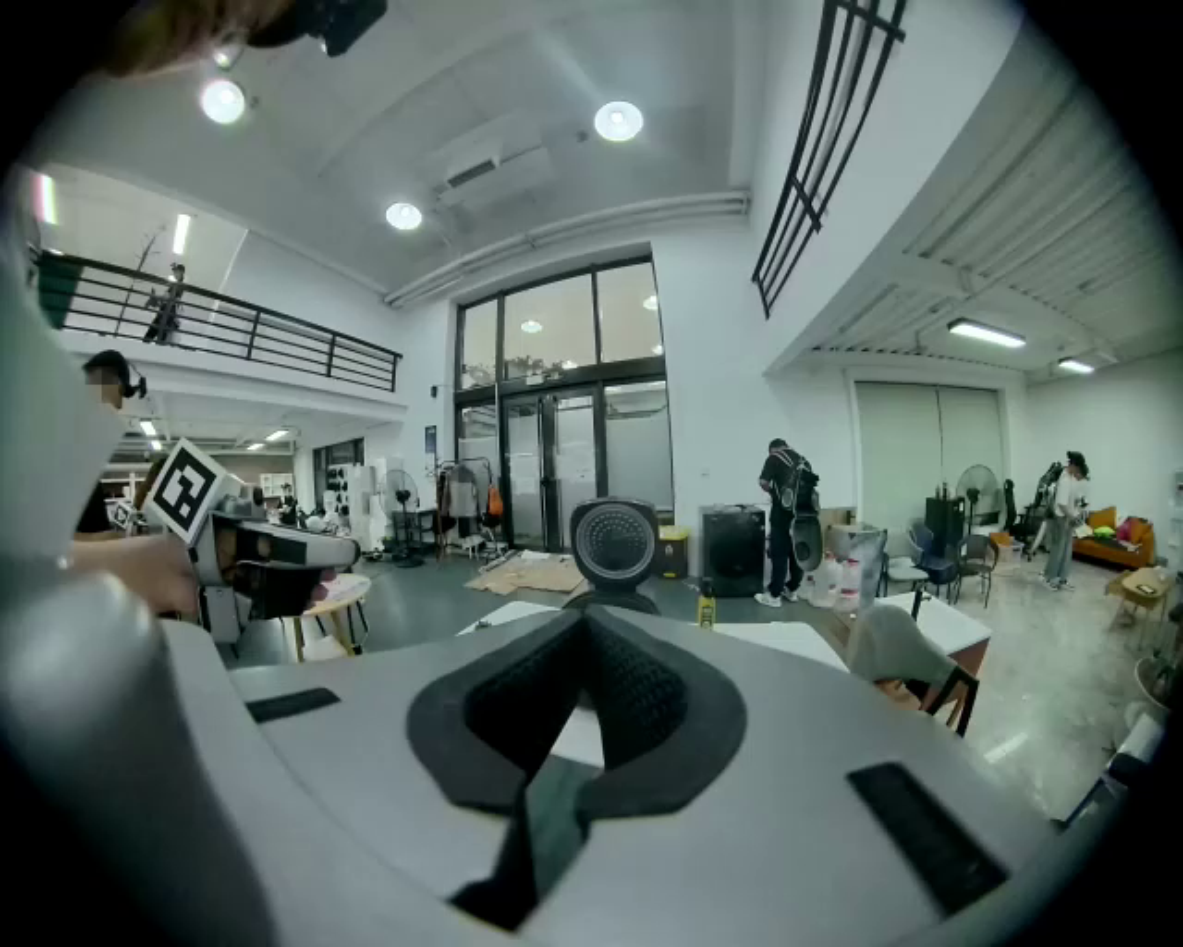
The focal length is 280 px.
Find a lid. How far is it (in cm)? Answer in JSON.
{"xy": [614, 544], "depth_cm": 80.6}
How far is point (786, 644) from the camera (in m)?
0.66
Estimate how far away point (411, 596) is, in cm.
254.6
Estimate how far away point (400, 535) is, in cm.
379.9
